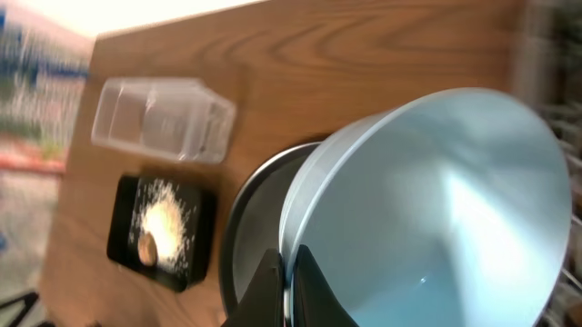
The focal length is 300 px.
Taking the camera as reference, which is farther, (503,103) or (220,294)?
(220,294)

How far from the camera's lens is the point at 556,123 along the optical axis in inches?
11.29

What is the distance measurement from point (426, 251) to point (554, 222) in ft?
0.182

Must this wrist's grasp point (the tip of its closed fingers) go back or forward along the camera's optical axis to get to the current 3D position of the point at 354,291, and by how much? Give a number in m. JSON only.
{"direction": "forward", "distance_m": 0.051}

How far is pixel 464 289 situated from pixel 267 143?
37.7 cm

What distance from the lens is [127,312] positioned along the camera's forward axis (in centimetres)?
62.1

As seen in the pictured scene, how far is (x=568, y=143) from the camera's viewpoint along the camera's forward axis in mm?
281

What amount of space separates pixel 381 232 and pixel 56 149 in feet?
3.413

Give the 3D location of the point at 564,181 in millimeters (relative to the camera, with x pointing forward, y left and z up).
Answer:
(125, -118, -8)

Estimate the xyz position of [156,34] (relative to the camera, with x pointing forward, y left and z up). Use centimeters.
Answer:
(72.3, 32.4, 31.5)

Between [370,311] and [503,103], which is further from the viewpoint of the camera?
[370,311]

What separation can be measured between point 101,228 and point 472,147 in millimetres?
823

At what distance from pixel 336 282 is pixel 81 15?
98.3cm

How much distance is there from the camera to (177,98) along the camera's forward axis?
0.620 metres

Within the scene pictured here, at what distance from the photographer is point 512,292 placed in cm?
13.7

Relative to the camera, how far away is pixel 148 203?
0.631 metres

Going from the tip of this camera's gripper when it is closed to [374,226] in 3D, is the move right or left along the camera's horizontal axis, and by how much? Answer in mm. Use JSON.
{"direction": "right", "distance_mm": 42}

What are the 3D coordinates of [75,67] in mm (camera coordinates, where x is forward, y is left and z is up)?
(881, 641, 284)

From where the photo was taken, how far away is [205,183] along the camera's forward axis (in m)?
0.552

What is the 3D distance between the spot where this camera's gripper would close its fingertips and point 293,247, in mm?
14

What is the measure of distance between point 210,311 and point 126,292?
253 mm

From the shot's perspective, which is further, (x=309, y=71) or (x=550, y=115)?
(x=309, y=71)

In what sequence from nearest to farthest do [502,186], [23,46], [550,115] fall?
[502,186] < [550,115] < [23,46]

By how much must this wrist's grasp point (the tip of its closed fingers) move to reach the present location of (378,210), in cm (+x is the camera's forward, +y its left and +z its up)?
(4.7, -4.4, 1.2)

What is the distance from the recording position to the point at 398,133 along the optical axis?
13.1 centimetres

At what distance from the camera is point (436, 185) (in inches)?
5.75

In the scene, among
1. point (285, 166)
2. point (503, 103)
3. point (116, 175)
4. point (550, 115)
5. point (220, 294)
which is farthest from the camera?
point (116, 175)
